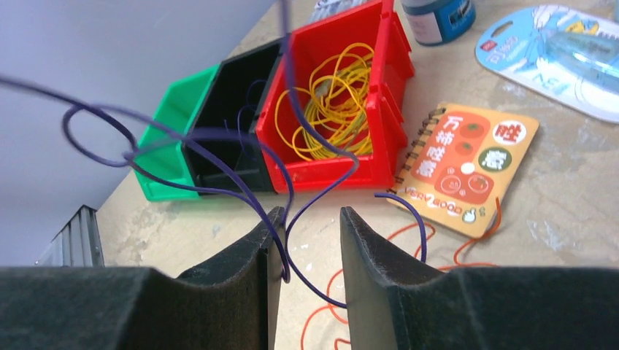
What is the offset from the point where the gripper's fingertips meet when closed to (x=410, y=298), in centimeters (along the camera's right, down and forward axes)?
(1.5, 0.2, -10.4)

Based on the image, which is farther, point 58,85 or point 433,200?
point 58,85

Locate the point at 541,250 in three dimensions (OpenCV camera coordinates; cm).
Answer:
(14.4, 4.5, 20.0)

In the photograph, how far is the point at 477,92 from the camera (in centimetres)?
28.3

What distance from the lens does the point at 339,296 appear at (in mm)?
258

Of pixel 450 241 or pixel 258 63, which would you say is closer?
pixel 450 241

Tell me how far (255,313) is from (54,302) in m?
0.046

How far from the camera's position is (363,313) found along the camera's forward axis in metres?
0.077

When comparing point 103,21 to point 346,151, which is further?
point 103,21

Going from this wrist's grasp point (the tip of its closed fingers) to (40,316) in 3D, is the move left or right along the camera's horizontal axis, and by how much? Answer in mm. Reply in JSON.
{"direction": "left", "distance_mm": 26}

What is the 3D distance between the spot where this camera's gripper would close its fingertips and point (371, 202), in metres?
0.147

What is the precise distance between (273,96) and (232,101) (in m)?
0.129

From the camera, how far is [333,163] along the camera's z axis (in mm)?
272

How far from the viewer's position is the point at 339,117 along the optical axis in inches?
12.99

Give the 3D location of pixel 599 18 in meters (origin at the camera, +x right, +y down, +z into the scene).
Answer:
(0.228, -0.130, 0.252)

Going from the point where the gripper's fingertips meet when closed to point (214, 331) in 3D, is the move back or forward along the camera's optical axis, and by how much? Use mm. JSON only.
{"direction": "back", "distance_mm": 96}

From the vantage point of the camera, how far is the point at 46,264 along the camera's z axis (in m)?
0.599

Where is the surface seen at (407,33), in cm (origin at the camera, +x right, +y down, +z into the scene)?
(10.9, -17.4, 37.4)

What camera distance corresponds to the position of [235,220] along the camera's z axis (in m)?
0.376

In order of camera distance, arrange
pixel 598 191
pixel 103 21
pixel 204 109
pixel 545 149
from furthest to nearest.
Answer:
pixel 103 21 → pixel 204 109 → pixel 545 149 → pixel 598 191

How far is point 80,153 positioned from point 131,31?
252 mm

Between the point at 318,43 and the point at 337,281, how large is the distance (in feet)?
0.825

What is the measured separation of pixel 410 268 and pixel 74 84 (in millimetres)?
688

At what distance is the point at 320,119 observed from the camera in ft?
1.132

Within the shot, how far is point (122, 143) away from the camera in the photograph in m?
0.642

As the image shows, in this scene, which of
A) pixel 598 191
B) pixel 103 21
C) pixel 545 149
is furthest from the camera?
pixel 103 21

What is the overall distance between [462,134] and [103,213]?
2.054ft
